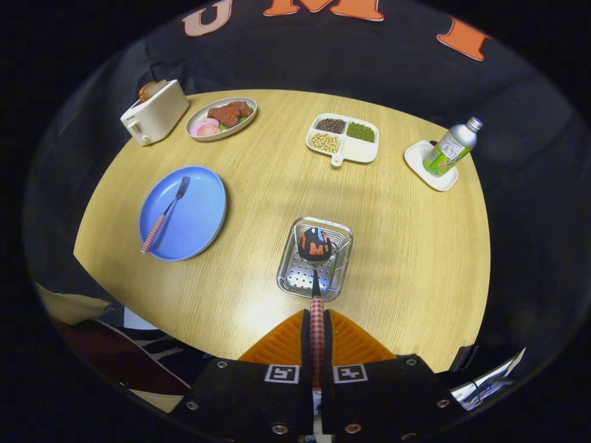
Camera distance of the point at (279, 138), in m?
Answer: 0.412 m
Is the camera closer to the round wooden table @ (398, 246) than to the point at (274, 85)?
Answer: yes
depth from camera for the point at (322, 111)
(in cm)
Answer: 44.8 cm
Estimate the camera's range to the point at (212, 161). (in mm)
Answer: 396 mm
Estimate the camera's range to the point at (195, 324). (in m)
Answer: 0.277 m
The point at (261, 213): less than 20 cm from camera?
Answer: no
